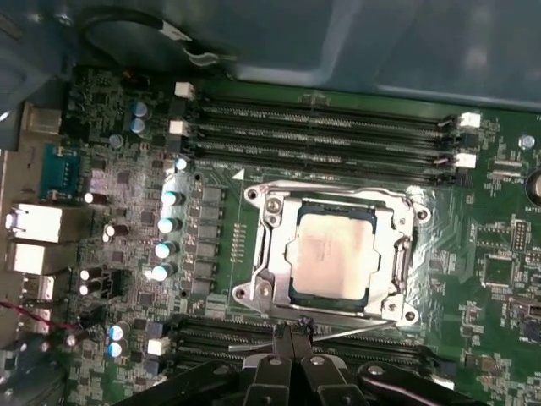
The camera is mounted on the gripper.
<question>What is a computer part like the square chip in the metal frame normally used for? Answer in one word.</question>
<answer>Computing</answer>
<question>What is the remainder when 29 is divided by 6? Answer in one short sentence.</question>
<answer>The remainder is 5.</answer>
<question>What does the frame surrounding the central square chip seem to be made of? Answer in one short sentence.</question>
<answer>It seems to be made of shiny metal.</answer>
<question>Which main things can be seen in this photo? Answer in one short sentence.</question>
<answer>A circuit board with a processor in a metal frame, memory slots, capacitors, rear ports and a dark gripper are in view.</answer>
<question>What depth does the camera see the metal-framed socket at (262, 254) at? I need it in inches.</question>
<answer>7.3 in</answer>
